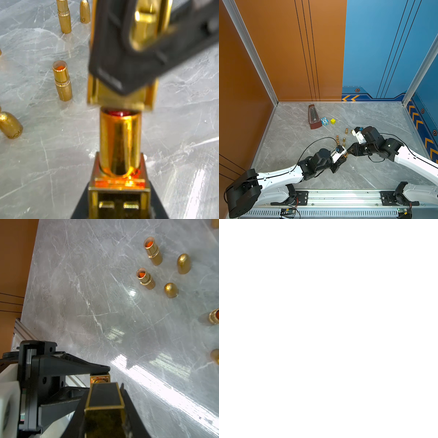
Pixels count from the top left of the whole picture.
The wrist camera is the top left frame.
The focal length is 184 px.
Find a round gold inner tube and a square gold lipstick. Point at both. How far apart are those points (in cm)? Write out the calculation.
Round gold inner tube: at (119, 141), depth ≈ 6.8 cm
Square gold lipstick: at (119, 209), depth ≈ 7.0 cm
Difference in the image plane ≈ 2.5 cm
Depth difference = 7.0 − 6.8 = 0.2 cm
Total distance = √(difference in the image plane² + depth difference²) = √(2.5² + 0.2²) = 2.5 cm
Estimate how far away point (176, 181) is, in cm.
21.1
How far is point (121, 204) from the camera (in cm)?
7.1
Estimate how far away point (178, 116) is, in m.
0.259
